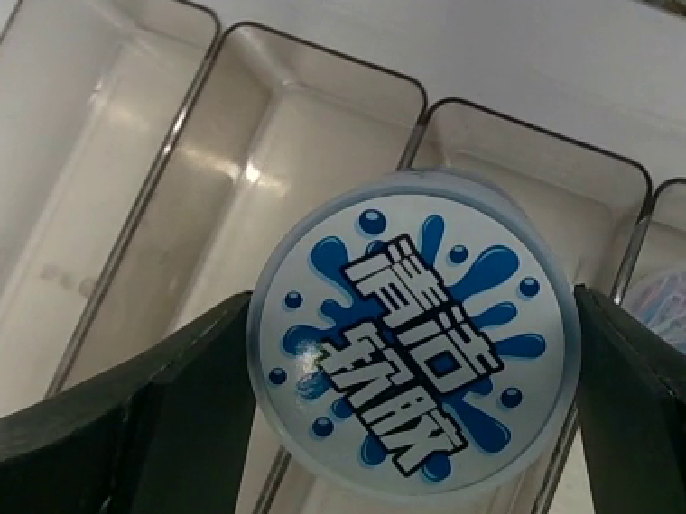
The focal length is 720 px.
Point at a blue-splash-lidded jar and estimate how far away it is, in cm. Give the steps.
Position in the image: (412, 323)
Edges: (331, 200), (494, 485)
Size in the image = √((494 − 331)² + (485 − 200)²) = 328 px
True size ≈ 6.3 cm
Distance = focal length × true size / size in the image = 720 × 6.3 / 328 = 13.8 cm
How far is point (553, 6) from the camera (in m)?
0.31
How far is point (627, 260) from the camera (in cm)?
22.4
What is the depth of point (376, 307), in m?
0.14
